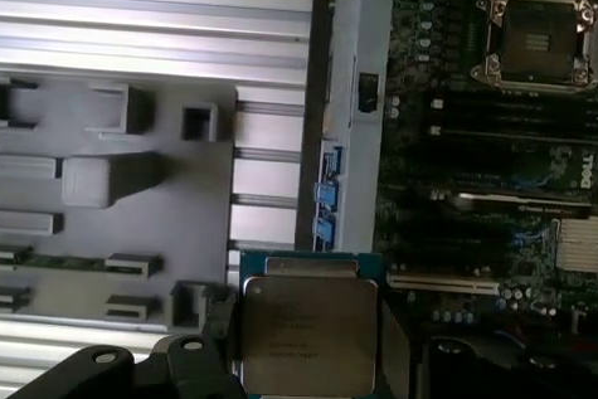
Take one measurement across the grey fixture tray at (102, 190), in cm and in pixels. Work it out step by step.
True size: about 20.1 cm
Edges: (92, 319), (102, 80)
Size in the image = sqrt((102 - 92)^2 + (319 - 80)^2) = 239 px
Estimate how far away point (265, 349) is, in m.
0.157
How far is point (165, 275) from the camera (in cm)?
42.1
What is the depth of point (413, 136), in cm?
39.7
